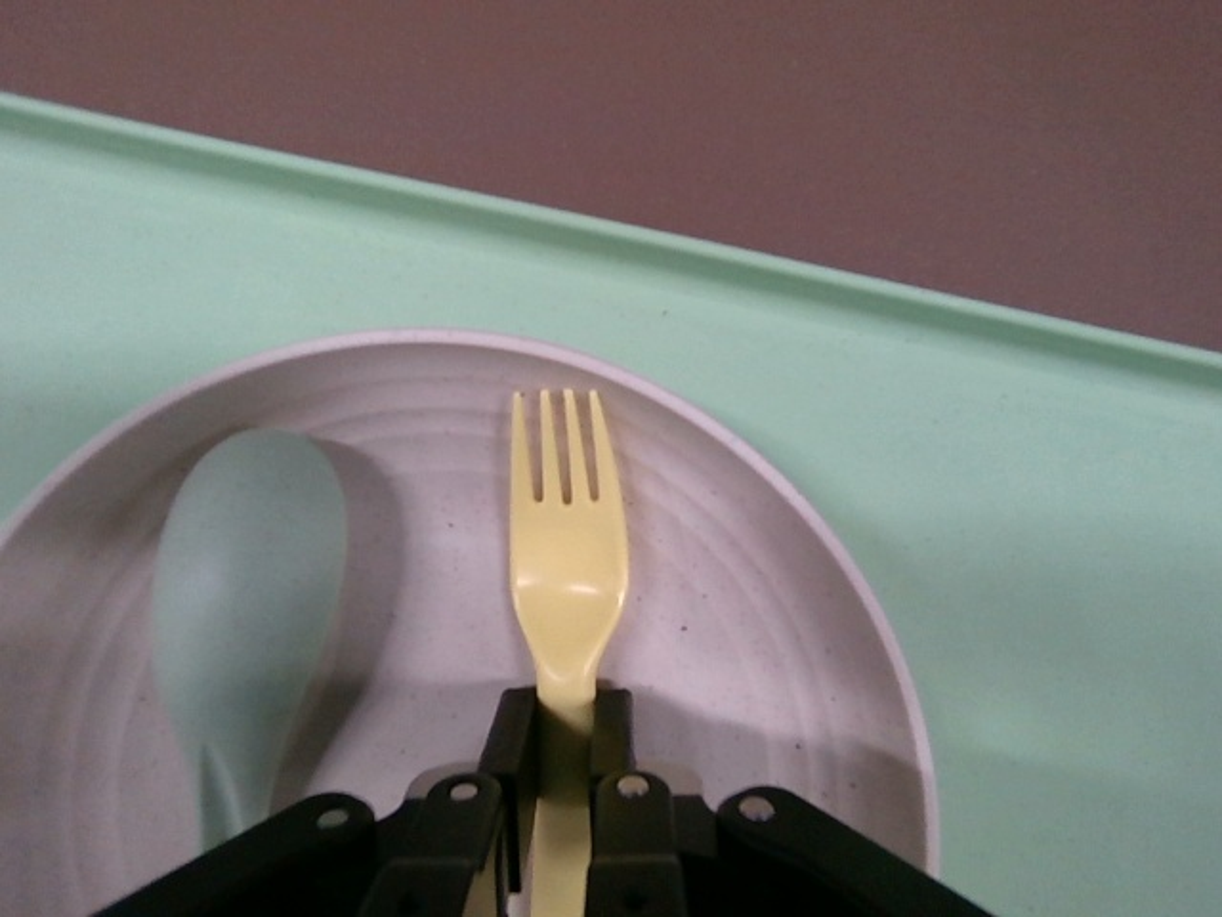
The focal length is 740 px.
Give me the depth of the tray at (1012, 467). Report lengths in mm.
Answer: 170mm
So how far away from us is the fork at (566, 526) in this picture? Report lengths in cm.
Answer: 15.2cm
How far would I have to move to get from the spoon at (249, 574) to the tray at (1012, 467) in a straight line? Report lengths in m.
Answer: 0.166m
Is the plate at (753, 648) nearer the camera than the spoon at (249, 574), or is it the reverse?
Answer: the spoon
